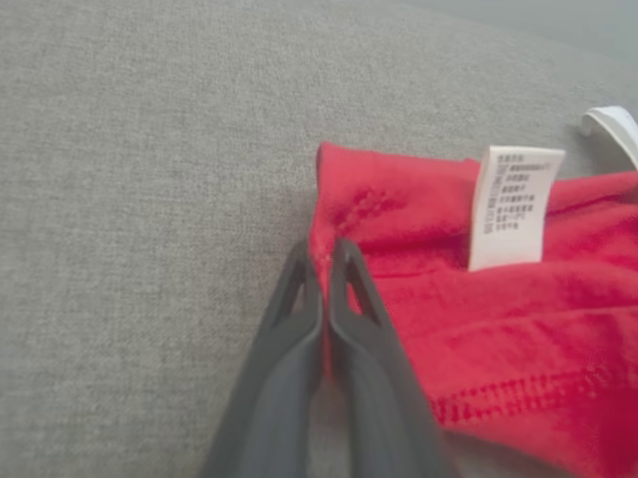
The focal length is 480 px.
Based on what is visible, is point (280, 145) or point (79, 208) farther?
point (280, 145)

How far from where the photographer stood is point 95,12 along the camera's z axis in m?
0.183

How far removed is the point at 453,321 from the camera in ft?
0.371

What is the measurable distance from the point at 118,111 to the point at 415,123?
0.111 m

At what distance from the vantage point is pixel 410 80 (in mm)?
217

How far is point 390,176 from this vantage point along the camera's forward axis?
119 mm

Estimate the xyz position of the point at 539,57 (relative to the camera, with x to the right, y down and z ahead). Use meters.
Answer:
(0.140, -0.115, 0.292)

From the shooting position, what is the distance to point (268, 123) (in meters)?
0.167

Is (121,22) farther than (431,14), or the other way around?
(431,14)

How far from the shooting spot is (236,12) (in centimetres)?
21.7

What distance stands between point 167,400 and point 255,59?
0.137 m

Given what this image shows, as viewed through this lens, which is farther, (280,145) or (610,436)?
(280,145)

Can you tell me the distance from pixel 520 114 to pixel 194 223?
0.556 feet

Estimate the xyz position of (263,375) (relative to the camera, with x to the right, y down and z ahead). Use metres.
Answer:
(-0.008, 0.019, 0.070)

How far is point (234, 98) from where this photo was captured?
0.559ft

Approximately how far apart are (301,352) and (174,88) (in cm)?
12.4

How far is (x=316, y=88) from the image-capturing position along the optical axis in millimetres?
190

